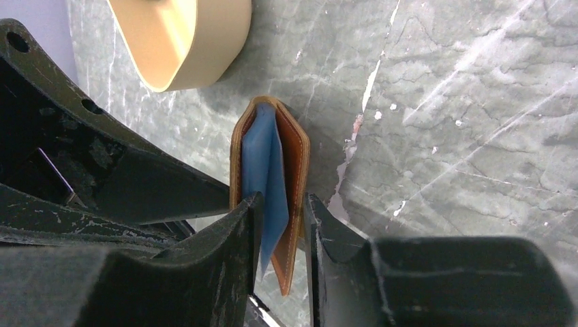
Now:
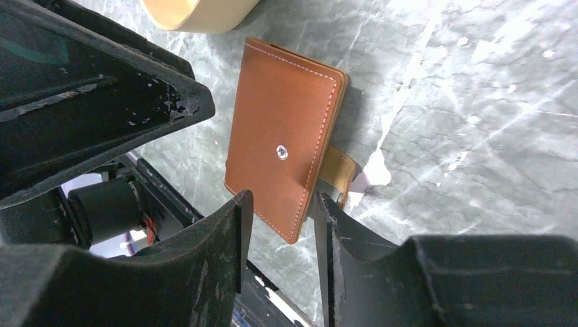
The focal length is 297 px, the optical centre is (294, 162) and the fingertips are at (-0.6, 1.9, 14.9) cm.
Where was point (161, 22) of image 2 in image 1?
[154, 85]
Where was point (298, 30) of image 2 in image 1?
[266, 87]
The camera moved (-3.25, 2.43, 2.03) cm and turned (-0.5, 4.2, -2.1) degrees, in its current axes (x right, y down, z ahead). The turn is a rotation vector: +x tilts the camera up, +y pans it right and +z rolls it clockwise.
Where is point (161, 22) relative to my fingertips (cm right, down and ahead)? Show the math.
Match in image 1: (154, 85)
Lens distortion: small
Without the rotation = (154, 85) rotated by (0.5, -4.2, 2.1) degrees = (129, 74)
Shift in y = 74 - 22 = 52 px
Pixels from centre = 74 - 162 = -88 px
Depth = (focal length * move down - pixels from centre * move ahead) / shift = (297 * 2.43 - (-88) * 2.03) / 52 = (721.71 - (-178.64)) / 52 = 900.35 / 52 = 17.3 cm
Right of the camera = (x - centre x) * depth / focal length = (161 - 294) * 17.3 / 297 = -7.7 cm
Down from the camera = (y - centre y) * depth / focal length = (22 - 162) * 17.3 / 297 = -8.2 cm
From the fingertips = (right, down, depth) - fingertips = (-7.7, -8.2, 17.3) - (-0.6, 1.9, 14.9) = (-7.1, -10.1, 2.4) cm
Between the fingers? no
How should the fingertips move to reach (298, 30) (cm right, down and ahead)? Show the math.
Match in image 1: (266, 87)
Lens distortion: small
Without the rotation = (266, 87) rotated by (0.5, -4.2, 2.1) degrees = (247, 82)
Shift in y = 82 - 30 = 52 px
Pixels from centre = 82 - 162 = -80 px
Depth = (focal length * move down - pixels from centre * move ahead) / shift = (297 * 2.43 - (-80) * 2.03) / 52 = (721.71 - (-162.4)) / 52 = 884.11 / 52 = 17.0 cm
Right of the camera = (x - centre x) * depth / focal length = (298 - 294) * 17.0 / 297 = 0.2 cm
Down from the camera = (y - centre y) * depth / focal length = (30 - 162) * 17.0 / 297 = -7.6 cm
From the fingertips = (right, down, depth) - fingertips = (0.2, -7.6, 17.0) - (-0.6, 1.9, 14.9) = (0.8, -9.5, 2.1) cm
Between the fingers? no
